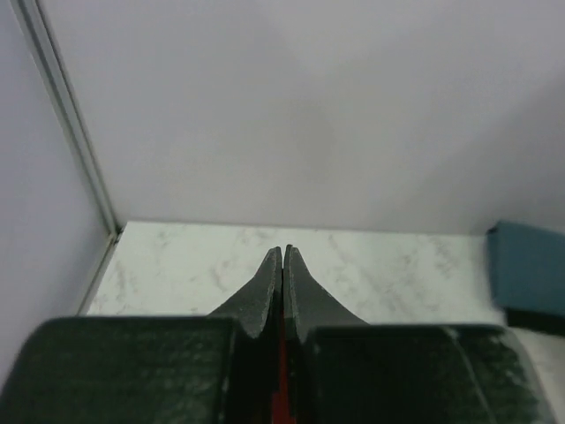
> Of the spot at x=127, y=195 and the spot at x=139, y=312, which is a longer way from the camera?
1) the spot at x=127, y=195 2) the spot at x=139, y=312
1)
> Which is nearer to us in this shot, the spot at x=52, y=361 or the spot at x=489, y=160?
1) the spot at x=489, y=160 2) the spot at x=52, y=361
2)
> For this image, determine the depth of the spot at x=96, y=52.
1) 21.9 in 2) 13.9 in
1)
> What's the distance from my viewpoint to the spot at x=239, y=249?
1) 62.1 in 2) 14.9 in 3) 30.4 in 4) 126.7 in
3)
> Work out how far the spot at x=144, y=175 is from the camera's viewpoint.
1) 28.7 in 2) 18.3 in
1)
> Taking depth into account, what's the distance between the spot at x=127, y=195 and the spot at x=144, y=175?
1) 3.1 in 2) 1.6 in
1)
